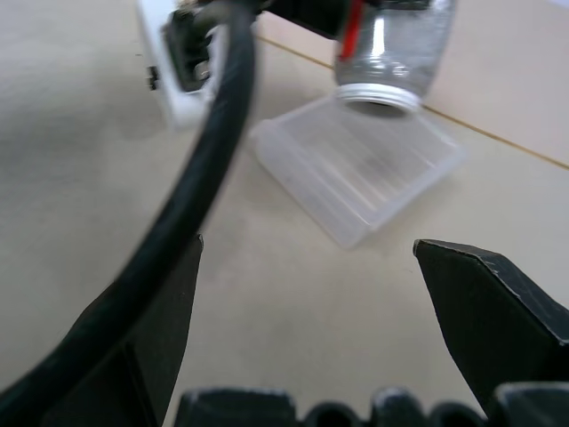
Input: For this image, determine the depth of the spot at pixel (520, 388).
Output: The camera is 5.3 centimeters from the spot at pixel (520, 388).
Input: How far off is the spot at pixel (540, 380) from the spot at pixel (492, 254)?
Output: They're about 2.5 centimeters apart.
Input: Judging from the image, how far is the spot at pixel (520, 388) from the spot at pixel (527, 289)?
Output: About 2.1 centimeters apart.
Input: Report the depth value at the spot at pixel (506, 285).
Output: Roughly 6.7 centimeters.
